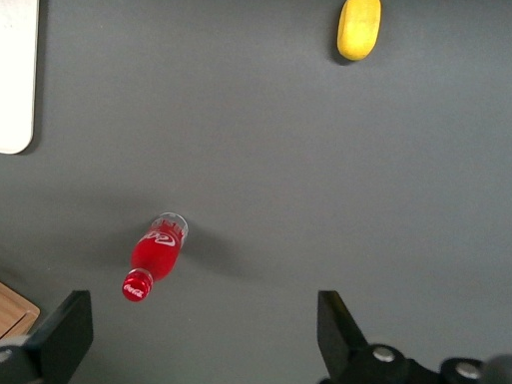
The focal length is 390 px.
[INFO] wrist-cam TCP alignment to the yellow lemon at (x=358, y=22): right 174 millimeters, then up 189 millimeters
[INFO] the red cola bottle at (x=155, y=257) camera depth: 435 millimeters
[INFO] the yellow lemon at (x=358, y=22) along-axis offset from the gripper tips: 344 millimeters
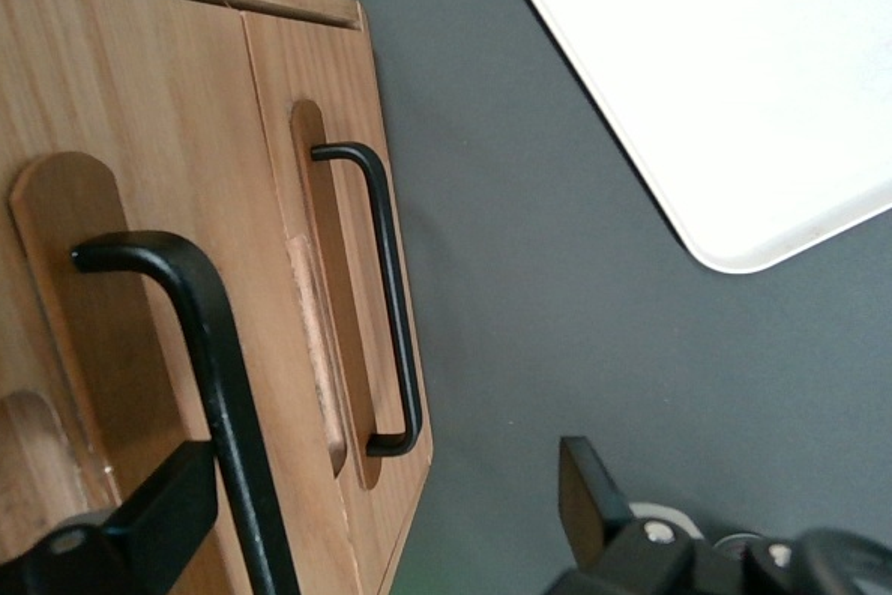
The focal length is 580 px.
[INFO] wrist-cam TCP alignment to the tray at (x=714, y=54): right 182 millimeters, then up 143 millimeters
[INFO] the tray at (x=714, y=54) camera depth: 336 millimeters
